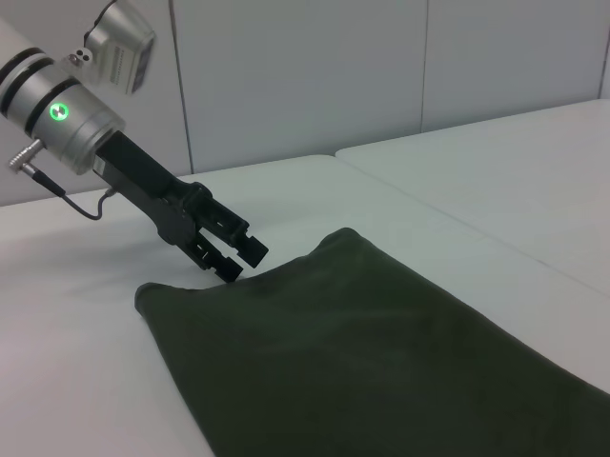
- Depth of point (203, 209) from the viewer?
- about 485 millimeters
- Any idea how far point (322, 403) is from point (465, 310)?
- about 151 millimeters
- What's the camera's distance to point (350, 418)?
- about 349 millimeters
